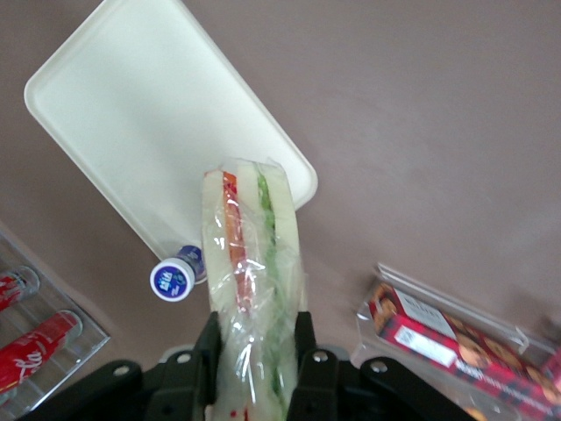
**Question:** Camera-to-spot at pixel 81,171 range? (in metres)
**Answer:** 0.508 meters.

**Question:** How far off is the spot at pixel 209,320 from the spot at pixel 528,76? (in metres)
**Answer:** 0.514 meters.

**Question:** Could you work out the distance between the spot at pixel 52,305 and the spot at pixel 251,45? (in metres)
**Answer:** 0.515 meters.

**Question:** Please determine how far apart the spot at pixel 125,261 and the spot at pixel 81,171 are. (in metres)
**Answer:** 0.153 meters.

**Question:** Which is closer to where the photo was taken from, the spot at pixel 209,320 or the spot at pixel 528,76?
**Answer:** The spot at pixel 209,320.

